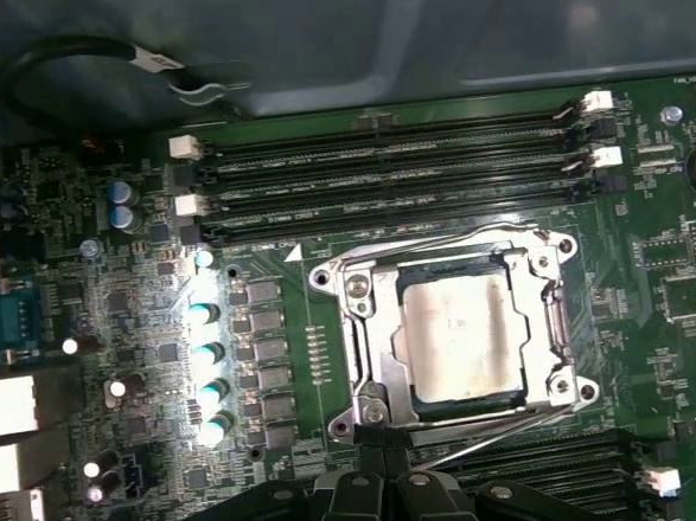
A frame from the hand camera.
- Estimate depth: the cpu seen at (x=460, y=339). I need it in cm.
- I'd say 17 cm.
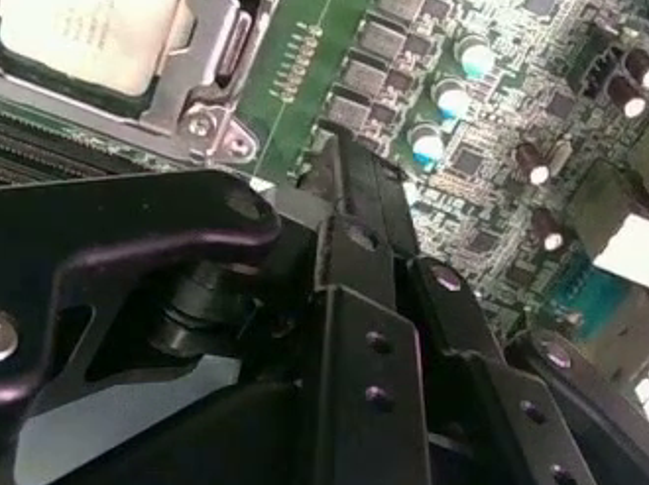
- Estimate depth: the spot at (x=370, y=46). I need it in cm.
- I'd say 19 cm.
